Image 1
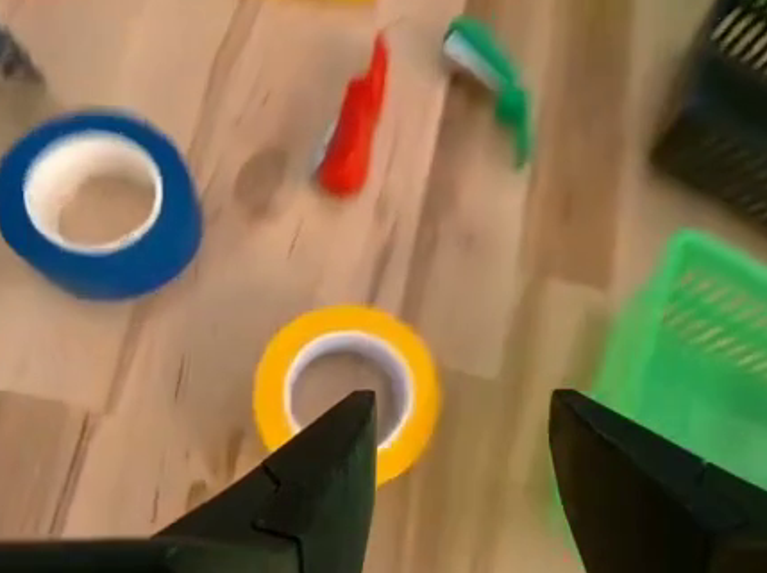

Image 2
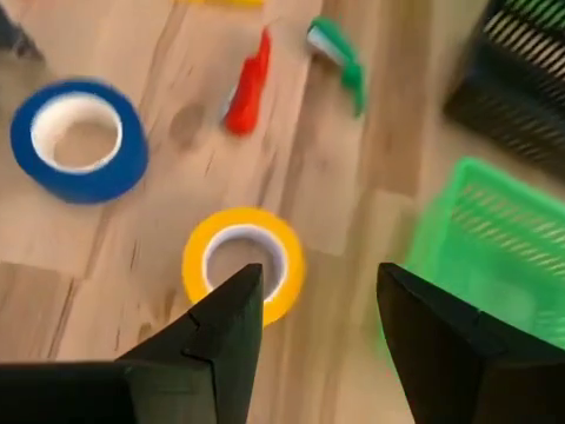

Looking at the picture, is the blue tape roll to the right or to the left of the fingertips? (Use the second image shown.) Left
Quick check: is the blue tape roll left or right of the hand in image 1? Left
